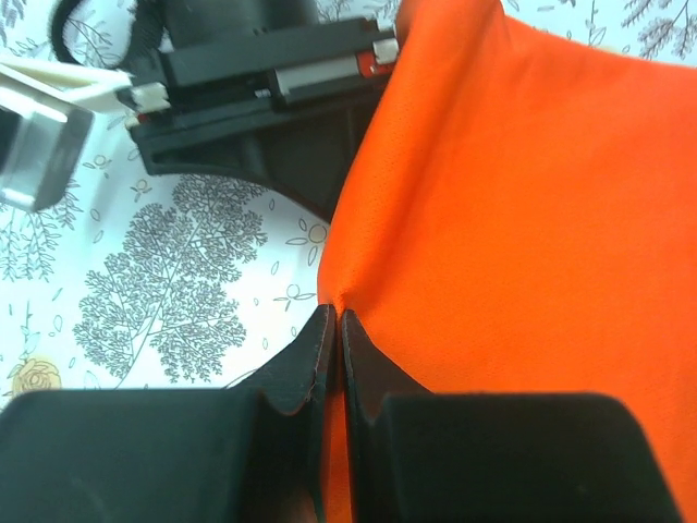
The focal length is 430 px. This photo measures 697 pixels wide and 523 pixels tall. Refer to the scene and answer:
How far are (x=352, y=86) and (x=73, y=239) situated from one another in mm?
172

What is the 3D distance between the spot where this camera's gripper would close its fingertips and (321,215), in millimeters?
49

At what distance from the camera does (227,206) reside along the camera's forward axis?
22.2 centimetres

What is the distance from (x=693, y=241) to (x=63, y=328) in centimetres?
30.0

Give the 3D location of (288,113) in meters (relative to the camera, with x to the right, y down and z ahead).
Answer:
(-0.018, -0.053, 0.149)

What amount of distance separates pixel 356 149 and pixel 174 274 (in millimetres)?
115

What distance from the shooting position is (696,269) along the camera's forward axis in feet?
0.585

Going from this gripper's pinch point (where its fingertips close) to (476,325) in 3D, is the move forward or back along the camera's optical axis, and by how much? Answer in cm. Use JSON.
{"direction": "forward", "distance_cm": 2.8}

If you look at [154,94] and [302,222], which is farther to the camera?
[302,222]

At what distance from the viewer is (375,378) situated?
0.084m

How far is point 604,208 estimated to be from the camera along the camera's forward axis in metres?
0.183

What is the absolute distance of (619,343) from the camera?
0.580 ft

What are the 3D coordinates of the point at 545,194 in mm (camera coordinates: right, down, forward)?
(89, -31, 185)

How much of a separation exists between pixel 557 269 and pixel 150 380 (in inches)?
7.84

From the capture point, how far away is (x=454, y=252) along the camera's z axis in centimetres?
18.2

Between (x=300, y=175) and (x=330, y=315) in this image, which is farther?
(x=300, y=175)

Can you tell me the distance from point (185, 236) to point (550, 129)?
18.3 centimetres

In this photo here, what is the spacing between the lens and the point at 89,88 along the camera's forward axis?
13.3 cm

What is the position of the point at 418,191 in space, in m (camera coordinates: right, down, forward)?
(0.033, -0.031, 0.180)

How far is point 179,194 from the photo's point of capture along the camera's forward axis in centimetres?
22.5

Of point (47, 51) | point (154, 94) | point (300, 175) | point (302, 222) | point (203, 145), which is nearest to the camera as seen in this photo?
point (154, 94)

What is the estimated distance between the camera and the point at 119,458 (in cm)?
3.0

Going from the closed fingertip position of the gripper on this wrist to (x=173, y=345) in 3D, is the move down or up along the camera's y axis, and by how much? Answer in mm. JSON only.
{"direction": "down", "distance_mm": 23}

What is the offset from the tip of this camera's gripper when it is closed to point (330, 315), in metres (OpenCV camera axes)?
(-0.002, -0.003, -0.017)

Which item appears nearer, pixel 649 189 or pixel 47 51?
pixel 649 189

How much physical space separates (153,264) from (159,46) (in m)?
0.109

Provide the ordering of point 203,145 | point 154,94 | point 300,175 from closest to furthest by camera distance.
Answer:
point 154,94 → point 203,145 → point 300,175
